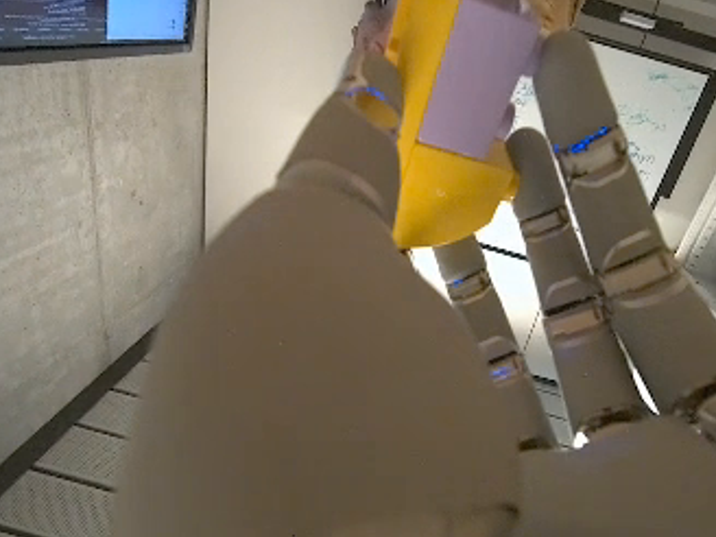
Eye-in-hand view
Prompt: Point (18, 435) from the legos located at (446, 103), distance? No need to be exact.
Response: 1.9 metres

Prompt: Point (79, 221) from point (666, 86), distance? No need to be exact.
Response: 2.0 metres

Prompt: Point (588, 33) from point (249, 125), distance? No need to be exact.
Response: 1.4 metres

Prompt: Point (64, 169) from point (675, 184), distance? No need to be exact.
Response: 2.1 metres

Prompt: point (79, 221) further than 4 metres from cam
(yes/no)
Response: No

